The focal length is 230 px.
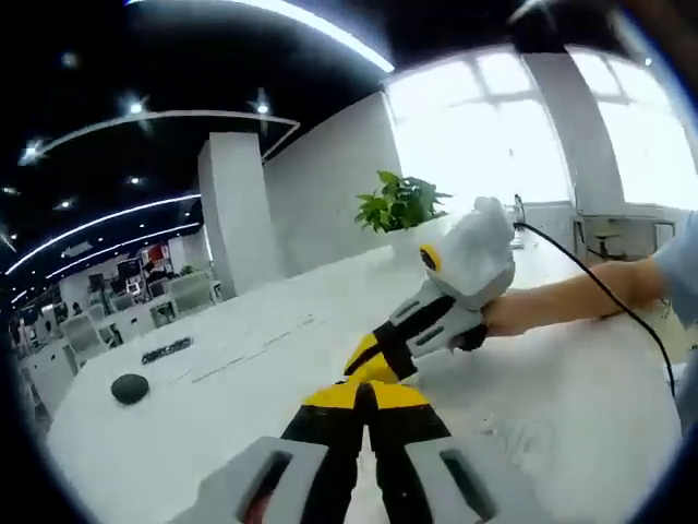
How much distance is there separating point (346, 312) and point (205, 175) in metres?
2.869

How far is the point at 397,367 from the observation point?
0.180 metres

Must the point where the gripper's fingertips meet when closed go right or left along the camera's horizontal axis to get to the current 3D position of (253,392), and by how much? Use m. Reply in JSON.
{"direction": "left", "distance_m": 0.128}

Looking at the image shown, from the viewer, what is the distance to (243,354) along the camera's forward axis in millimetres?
340

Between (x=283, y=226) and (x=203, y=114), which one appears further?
(x=283, y=226)

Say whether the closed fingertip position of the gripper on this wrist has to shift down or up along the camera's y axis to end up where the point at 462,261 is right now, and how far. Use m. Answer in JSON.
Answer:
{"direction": "up", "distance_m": 0.061}

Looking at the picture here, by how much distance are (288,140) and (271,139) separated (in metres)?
0.286

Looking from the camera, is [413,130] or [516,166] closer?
[516,166]

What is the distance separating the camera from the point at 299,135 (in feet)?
9.791

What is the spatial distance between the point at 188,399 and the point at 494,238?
392 mm

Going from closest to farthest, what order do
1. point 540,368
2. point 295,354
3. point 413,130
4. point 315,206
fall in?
point 540,368 < point 295,354 < point 413,130 < point 315,206

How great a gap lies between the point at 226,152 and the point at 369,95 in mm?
1875

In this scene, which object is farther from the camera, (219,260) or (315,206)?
(315,206)

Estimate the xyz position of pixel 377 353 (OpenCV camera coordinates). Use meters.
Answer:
(0.016, 0.074, 0.213)

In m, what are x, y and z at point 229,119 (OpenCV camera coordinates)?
(-1.704, -2.028, 2.124)

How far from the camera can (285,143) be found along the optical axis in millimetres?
3150

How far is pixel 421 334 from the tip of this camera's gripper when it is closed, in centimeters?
8.3

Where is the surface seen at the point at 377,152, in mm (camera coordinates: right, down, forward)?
(199, -1448, 2433)

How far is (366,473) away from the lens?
0.384ft

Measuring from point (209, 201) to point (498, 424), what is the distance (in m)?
3.023

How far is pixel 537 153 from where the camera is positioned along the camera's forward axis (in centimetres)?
152.1

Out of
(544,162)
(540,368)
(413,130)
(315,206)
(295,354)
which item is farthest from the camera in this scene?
(315,206)

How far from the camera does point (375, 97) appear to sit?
2.204 meters

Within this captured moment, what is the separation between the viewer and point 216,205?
2.145 metres

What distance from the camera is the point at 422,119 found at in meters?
2.067

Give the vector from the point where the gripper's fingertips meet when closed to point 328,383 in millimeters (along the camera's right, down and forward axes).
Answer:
(-33, 70, 113)

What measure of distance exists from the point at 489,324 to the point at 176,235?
6.157 metres
